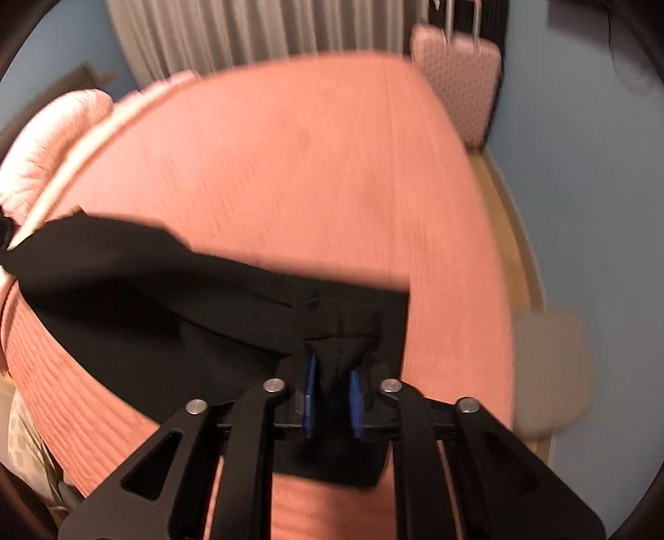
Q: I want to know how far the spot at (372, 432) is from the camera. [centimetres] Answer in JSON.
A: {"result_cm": 6.8}
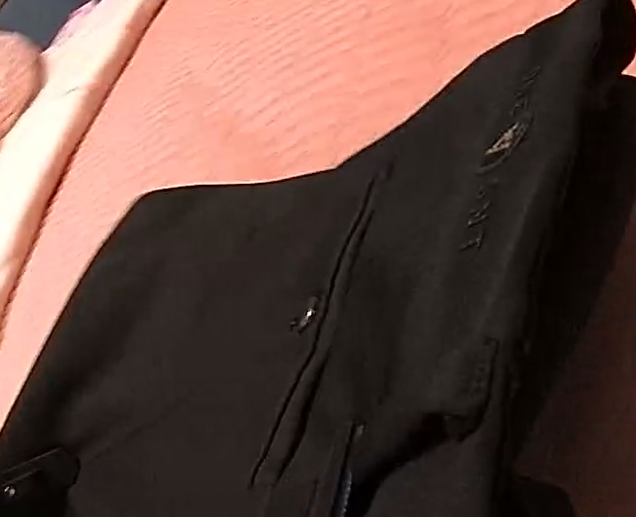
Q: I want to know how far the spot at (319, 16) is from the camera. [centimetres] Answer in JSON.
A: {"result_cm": 44.9}
